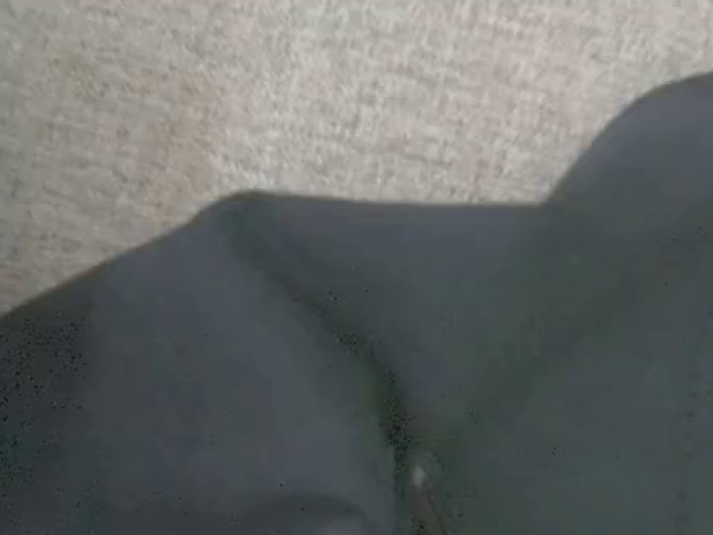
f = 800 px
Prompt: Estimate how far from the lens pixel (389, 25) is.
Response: 11.1 centimetres

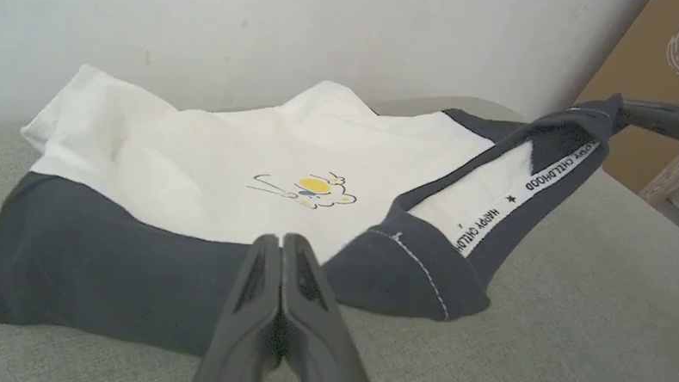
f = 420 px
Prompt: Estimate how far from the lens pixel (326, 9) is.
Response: 53.8 centimetres

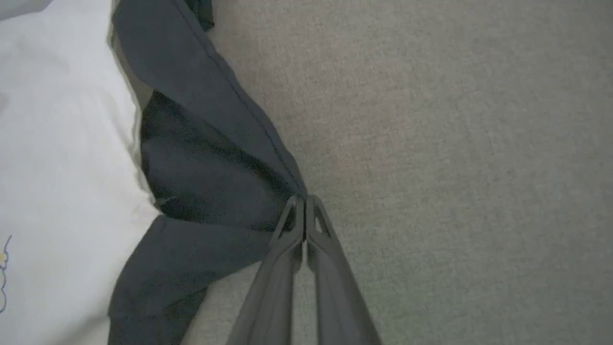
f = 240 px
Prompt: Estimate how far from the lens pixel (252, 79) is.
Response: 17.0 centimetres

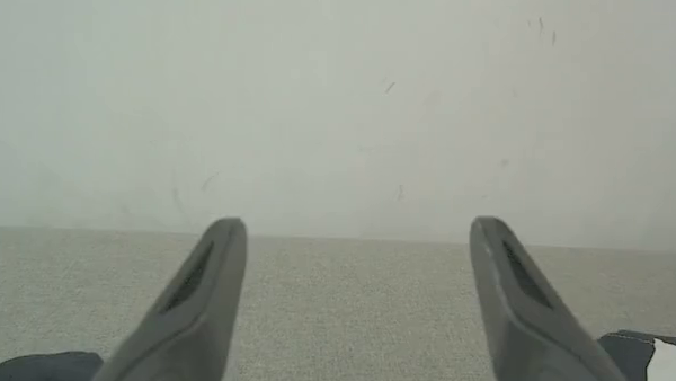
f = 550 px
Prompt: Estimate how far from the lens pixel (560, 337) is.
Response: 7.4 centimetres

